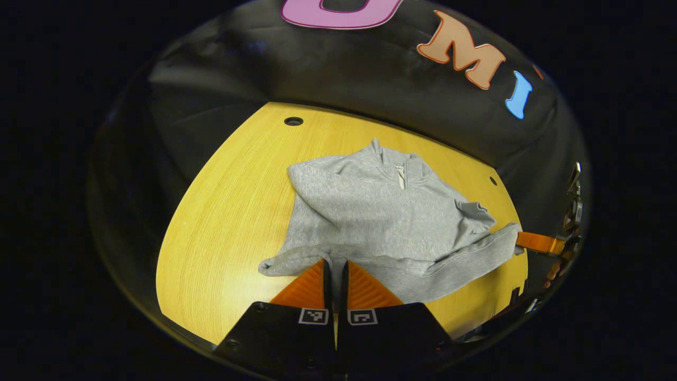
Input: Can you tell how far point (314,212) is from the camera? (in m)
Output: 0.249 meters
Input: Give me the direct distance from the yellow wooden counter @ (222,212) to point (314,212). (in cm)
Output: 16.0 centimeters
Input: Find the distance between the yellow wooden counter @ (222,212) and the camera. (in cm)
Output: 23.6 centimeters
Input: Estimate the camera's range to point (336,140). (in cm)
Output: 40.8 centimeters
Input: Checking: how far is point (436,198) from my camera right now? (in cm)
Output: 31.5 centimeters
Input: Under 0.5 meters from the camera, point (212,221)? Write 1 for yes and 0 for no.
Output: 1
